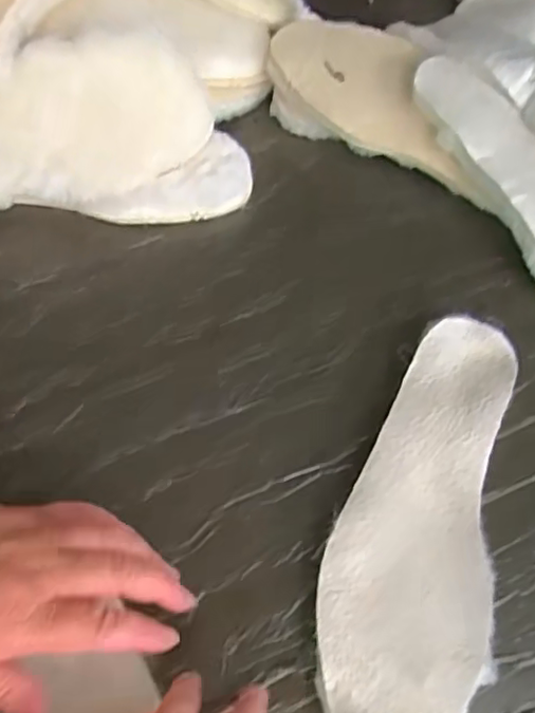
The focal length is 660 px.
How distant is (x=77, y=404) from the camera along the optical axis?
0.442 m

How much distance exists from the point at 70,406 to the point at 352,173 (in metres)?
0.281

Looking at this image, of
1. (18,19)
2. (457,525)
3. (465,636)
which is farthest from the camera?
(18,19)

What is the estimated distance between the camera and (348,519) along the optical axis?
375 millimetres

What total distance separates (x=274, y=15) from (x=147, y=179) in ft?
0.568

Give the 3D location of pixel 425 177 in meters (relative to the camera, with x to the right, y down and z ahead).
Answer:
(0.125, -0.138, 0.522)

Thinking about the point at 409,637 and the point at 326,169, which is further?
the point at 326,169

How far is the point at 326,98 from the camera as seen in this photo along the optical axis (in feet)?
1.696

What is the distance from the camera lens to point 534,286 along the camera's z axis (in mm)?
467

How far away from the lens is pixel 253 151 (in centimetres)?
55.0

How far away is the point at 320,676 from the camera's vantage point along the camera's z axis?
331mm

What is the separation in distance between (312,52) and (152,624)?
0.433 metres

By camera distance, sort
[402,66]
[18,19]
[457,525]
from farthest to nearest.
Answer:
[402,66] > [18,19] > [457,525]

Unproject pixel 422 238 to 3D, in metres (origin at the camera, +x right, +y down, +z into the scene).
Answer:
(0.118, -0.088, 0.498)

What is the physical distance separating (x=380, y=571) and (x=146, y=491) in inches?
5.95

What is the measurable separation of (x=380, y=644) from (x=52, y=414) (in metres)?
0.253

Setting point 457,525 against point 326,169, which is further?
point 326,169

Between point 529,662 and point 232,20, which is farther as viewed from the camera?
point 232,20

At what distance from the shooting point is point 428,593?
13.76 inches

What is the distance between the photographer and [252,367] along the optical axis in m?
0.450

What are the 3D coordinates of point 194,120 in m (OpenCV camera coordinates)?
(-0.051, -0.169, 0.500)

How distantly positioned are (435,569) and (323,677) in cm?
8.6

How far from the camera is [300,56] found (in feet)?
1.738
